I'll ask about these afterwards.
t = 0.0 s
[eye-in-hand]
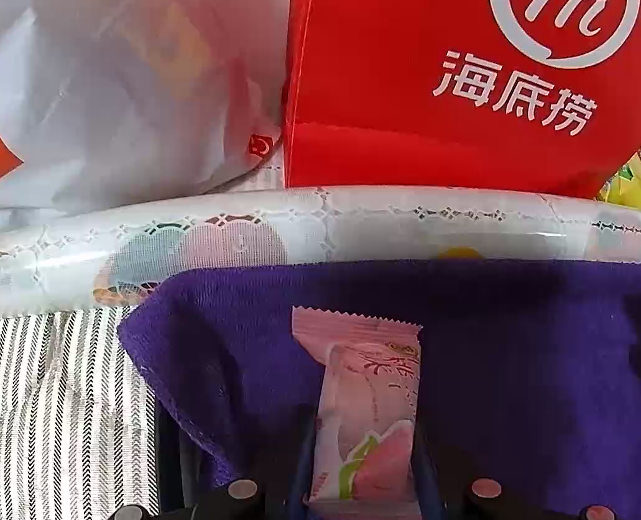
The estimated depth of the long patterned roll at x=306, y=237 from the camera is 14.9 cm.
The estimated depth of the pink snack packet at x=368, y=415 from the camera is 9.9 cm.
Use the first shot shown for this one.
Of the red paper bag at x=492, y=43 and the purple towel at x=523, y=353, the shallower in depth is the red paper bag.
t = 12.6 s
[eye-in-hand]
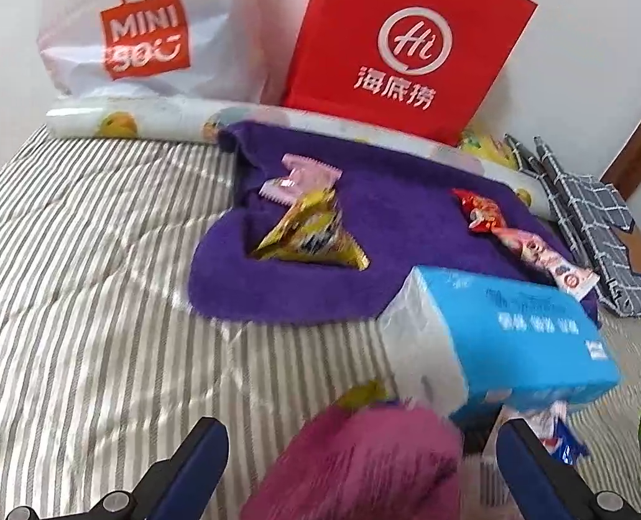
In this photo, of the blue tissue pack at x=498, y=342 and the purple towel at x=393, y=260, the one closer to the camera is the blue tissue pack.
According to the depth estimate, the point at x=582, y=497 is 5.6 cm from the camera.
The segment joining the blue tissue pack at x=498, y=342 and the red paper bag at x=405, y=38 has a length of 35.0 cm.
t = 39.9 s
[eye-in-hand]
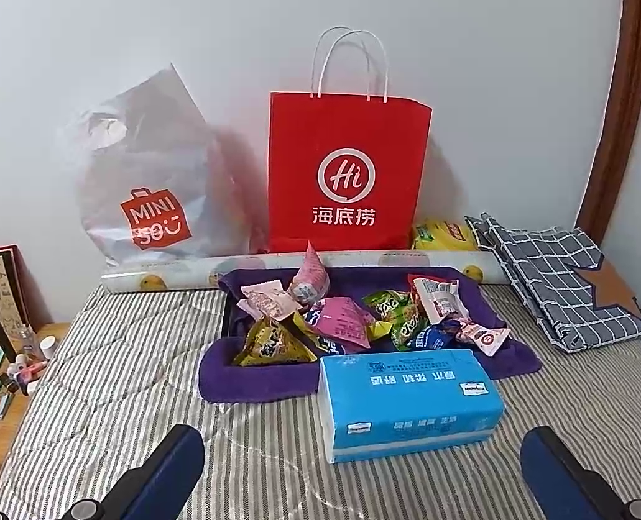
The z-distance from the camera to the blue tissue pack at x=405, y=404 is 28.7 cm.
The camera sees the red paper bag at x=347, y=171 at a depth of 55.4 cm.
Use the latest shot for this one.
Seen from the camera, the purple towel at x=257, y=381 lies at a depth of 35.0 cm.
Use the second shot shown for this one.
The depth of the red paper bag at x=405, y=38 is 37.0 cm.
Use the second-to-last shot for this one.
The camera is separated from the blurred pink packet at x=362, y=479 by 11.1 cm.
